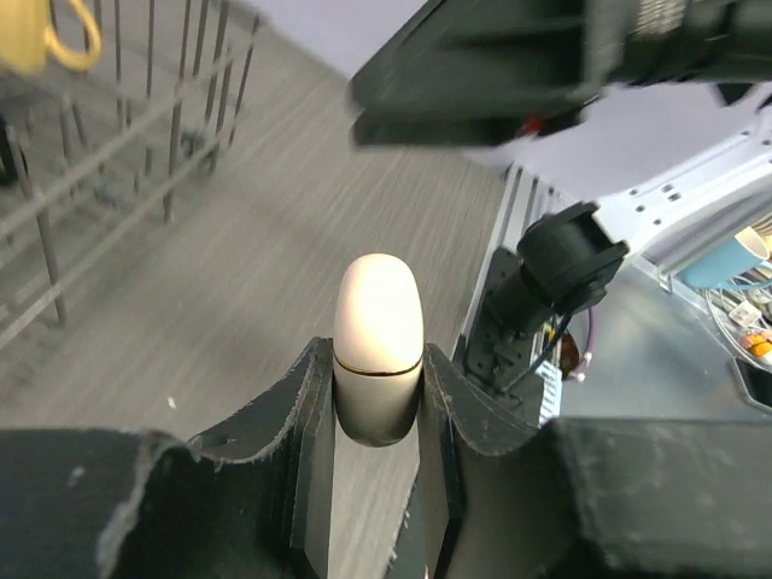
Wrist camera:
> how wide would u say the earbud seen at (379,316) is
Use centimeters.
Around 2.2 centimeters.
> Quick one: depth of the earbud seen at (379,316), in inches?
Around 4.5 inches.
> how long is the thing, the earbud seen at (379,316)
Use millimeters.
Around 50 millimeters.
